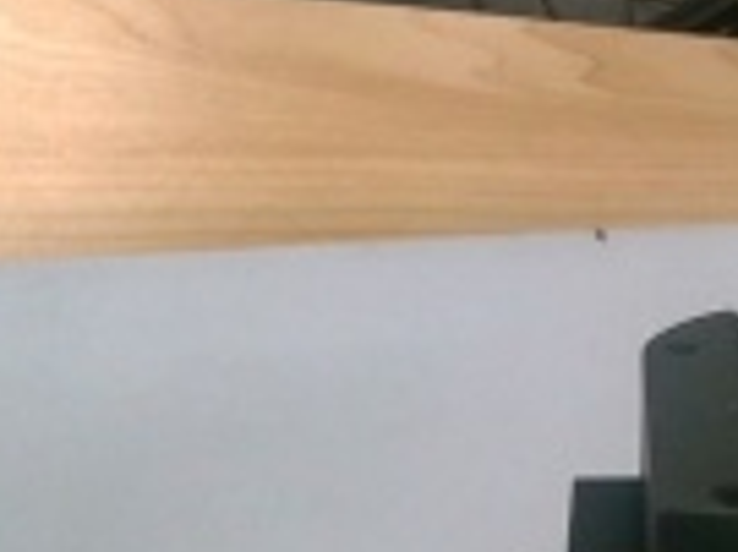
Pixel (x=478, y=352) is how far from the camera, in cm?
It's about 22.7 cm away.
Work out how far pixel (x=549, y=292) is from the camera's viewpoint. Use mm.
246 mm.
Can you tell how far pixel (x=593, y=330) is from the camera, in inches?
Pixel (x=593, y=330) sits about 9.5 in away.
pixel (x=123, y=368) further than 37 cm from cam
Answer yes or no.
no
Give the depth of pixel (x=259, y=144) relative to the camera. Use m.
Its depth is about 0.280 m.
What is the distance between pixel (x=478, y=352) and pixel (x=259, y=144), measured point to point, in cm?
Straight line: 8.1 cm.
